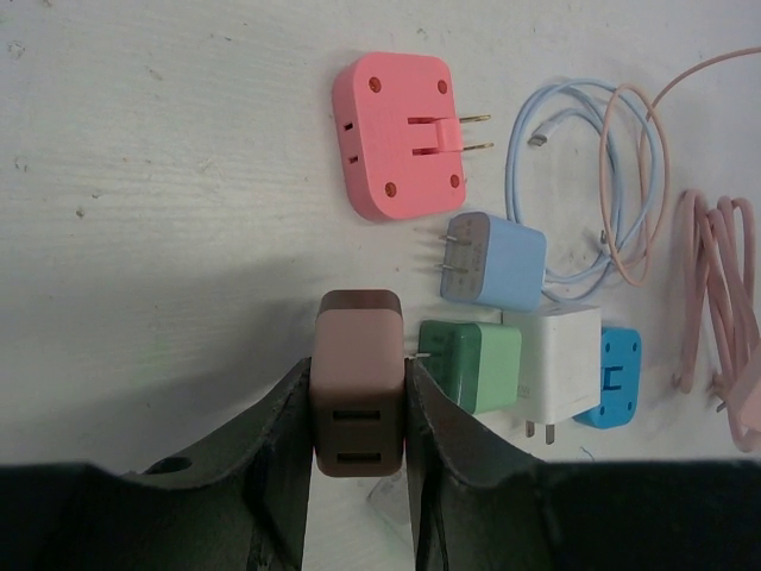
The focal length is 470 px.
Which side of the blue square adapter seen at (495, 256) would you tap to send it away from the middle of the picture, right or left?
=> left
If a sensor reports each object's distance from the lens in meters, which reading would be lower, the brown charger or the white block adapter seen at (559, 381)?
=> the brown charger
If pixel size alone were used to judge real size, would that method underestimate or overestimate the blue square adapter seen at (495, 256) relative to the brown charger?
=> underestimate
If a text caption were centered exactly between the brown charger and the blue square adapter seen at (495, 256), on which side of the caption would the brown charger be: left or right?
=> left
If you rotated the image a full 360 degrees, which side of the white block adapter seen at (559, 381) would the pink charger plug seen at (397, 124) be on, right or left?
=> left
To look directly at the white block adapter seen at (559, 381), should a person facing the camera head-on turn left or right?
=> left
